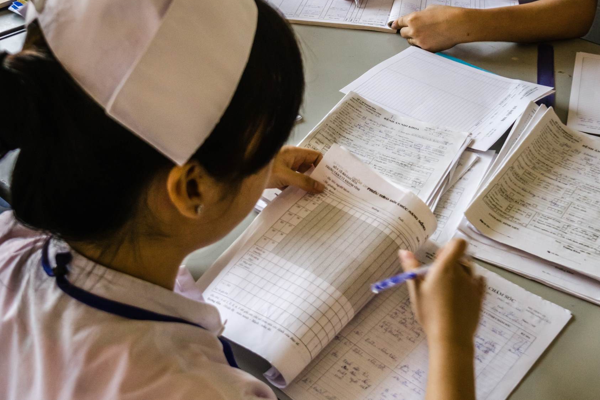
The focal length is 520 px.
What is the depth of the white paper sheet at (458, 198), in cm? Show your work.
Edge pixels: (481, 151), (433, 242)
Physical size ≈ 17.0 cm
Apparent size = sqrt((481 - 433)^2 + (242 - 151)^2) = 103 px
Distance from the camera = focal length * physical size / apparent size = 520 * 17.0 / 103 = 85.8 cm
